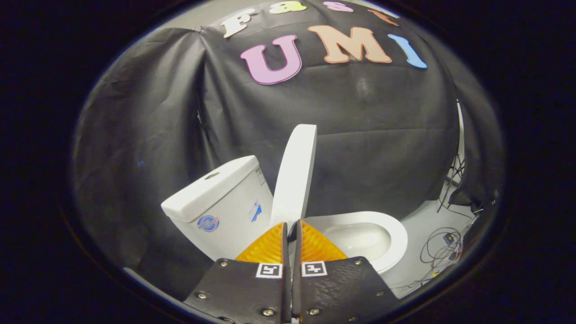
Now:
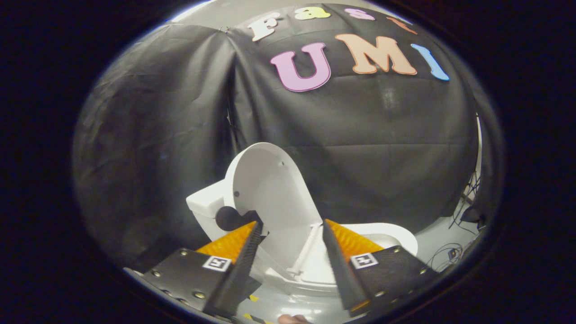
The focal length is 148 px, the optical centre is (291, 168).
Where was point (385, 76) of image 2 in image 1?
[358, 64]
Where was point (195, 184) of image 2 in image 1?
[169, 188]
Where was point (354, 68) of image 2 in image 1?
[326, 58]
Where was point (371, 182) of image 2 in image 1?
[348, 170]
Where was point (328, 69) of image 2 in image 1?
[299, 60]
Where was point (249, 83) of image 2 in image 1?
[219, 80]
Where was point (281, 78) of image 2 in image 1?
[251, 72]
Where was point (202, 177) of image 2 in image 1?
[176, 180]
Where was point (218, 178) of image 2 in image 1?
[192, 179]
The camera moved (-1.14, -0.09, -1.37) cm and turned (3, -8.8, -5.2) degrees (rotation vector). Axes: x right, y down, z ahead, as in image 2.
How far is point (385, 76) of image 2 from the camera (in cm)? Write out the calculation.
In image 1: (358, 64)
Lens distortion: too large to triangulate
Depth: about 45.1 cm
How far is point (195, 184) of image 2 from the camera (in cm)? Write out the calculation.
In image 1: (169, 188)
Lens distortion: too large to triangulate
Depth: about 50.3 cm
